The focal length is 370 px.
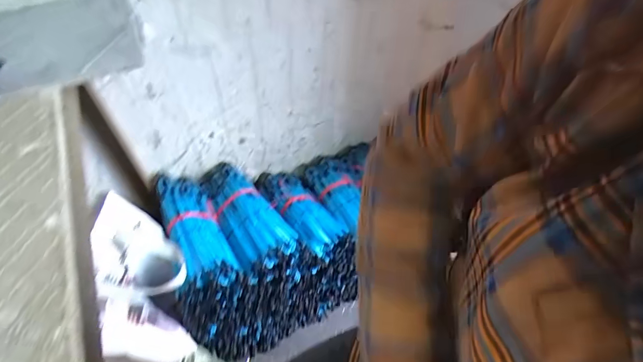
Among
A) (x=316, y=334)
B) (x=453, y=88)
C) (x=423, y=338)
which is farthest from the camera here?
(x=316, y=334)

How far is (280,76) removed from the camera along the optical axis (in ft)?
2.591

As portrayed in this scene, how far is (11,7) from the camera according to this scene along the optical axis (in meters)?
0.496

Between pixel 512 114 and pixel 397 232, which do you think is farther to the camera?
pixel 397 232

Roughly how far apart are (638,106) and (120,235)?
2.299 feet

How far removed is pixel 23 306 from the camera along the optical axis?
267 mm

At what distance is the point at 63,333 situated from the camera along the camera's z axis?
10.09 inches

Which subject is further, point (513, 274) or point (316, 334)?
point (316, 334)

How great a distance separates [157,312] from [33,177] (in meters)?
0.449

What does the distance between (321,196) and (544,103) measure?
0.767 meters

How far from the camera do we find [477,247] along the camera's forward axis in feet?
0.738

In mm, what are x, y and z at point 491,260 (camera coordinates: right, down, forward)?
(94, 44, 205)

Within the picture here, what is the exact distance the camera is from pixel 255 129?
2.866ft

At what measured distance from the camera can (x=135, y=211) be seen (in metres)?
0.659

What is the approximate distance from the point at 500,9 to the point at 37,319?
3.077ft

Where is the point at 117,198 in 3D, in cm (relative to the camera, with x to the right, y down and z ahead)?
(-34.9, 3.0, 63.3)

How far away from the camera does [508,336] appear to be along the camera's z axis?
18.7 centimetres

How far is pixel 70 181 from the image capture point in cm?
34.4

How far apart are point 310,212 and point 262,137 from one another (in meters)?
0.218

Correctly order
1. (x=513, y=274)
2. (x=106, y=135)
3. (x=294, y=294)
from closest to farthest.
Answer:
(x=513, y=274) < (x=106, y=135) < (x=294, y=294)

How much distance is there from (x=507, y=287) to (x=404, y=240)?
119mm

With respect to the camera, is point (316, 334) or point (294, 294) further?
point (316, 334)

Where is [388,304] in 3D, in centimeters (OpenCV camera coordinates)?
(5.4, 9.9, 29.7)
